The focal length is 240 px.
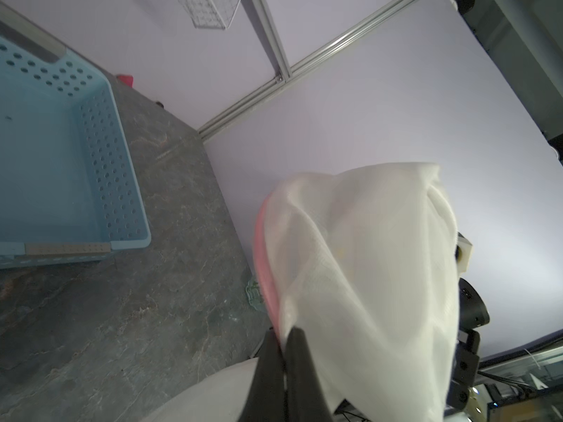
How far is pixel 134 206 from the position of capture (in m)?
0.351

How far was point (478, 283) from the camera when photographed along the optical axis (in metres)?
0.681

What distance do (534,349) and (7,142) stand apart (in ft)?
3.734

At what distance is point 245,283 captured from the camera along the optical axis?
72.6 centimetres

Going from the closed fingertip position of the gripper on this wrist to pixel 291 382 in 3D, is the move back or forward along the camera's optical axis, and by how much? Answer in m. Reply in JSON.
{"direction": "back", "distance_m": 0.028}

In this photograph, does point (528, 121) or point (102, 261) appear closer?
point (102, 261)

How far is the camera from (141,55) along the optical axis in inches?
21.85

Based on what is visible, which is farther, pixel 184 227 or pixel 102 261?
pixel 184 227

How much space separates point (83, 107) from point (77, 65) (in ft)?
0.210

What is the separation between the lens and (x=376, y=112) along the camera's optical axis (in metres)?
0.765

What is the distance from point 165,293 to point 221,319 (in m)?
0.167

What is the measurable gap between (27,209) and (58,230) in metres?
0.039

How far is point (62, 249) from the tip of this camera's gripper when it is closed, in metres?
0.254

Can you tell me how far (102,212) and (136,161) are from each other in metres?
0.178

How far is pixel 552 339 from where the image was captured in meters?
0.623

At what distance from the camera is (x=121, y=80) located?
0.577 m

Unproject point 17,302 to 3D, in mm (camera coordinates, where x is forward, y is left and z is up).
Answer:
(248, 280, -91)

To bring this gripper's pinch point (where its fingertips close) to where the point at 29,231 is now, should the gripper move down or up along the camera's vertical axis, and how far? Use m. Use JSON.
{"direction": "up", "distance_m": 0.026}

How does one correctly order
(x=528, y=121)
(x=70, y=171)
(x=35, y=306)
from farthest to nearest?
1. (x=528, y=121)
2. (x=70, y=171)
3. (x=35, y=306)

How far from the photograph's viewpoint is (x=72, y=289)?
299mm

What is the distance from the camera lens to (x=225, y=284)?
62.8 cm

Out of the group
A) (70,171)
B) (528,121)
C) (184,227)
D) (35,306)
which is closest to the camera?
(35,306)

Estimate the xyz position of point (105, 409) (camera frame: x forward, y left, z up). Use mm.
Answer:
(281, 210, -220)

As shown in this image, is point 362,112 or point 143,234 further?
point 362,112

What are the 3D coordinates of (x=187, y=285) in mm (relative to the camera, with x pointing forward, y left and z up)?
(495, 196, -146)

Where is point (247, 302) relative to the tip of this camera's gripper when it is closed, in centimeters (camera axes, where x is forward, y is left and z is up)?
(60.0, 9.7, -20.2)

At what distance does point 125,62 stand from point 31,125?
0.308 metres
